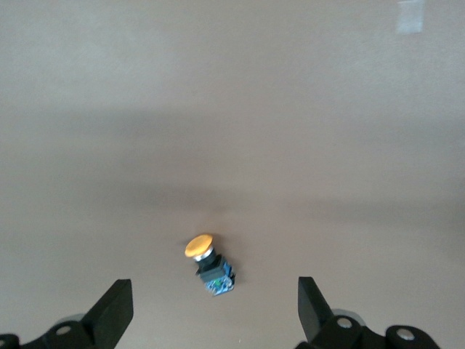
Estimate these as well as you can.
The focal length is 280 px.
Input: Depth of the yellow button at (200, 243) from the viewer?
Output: 36.2 centimetres.
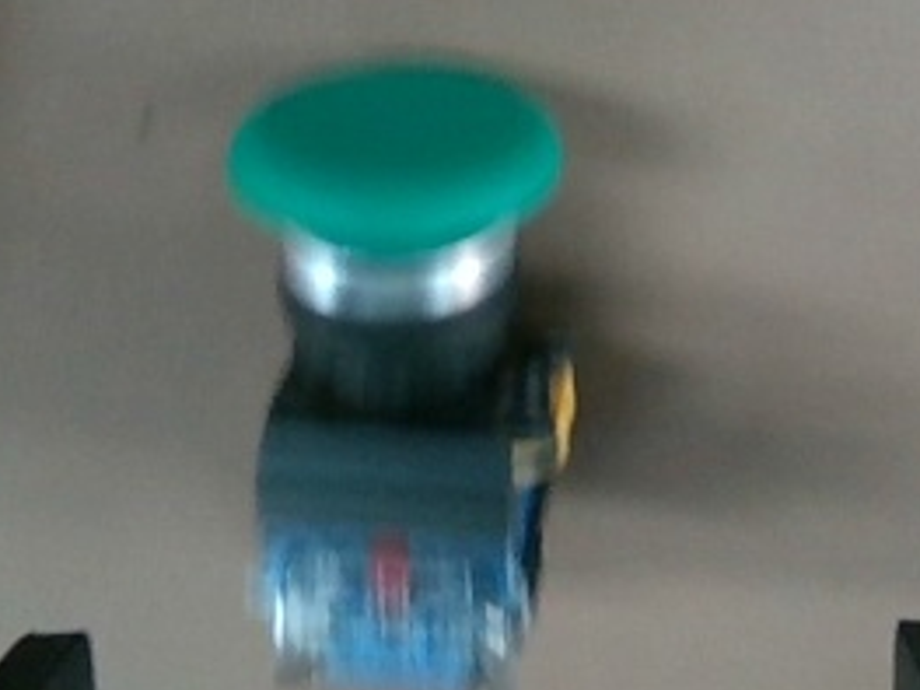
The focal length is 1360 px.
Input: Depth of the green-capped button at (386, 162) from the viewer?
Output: 15.9 centimetres.
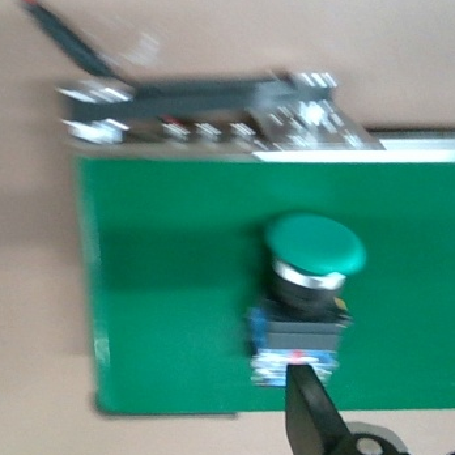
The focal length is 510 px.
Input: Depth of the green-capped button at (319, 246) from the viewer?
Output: 21.8 centimetres.
